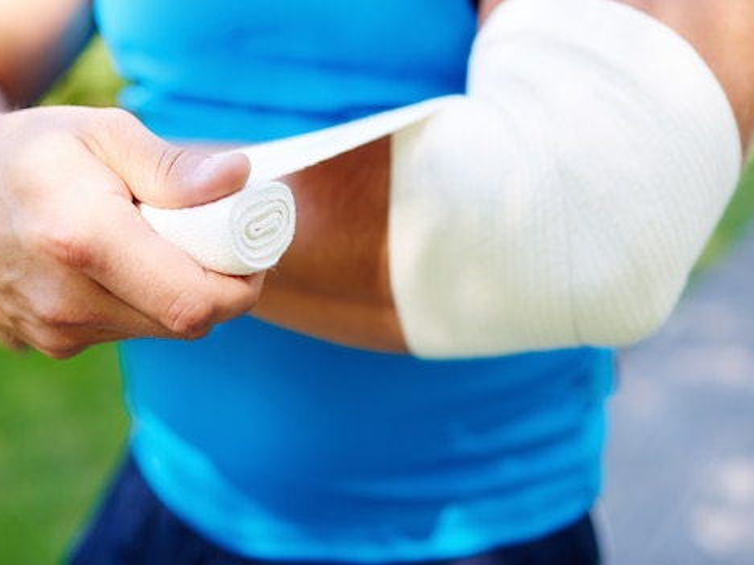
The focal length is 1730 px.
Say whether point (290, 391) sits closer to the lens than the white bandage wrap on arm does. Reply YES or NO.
NO.
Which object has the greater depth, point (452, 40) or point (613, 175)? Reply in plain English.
Point (452, 40) is more distant.
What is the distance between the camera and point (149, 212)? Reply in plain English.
Looks like 65.8 centimeters.
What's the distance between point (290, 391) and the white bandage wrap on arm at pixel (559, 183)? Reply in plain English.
About 23.2 centimeters apart.
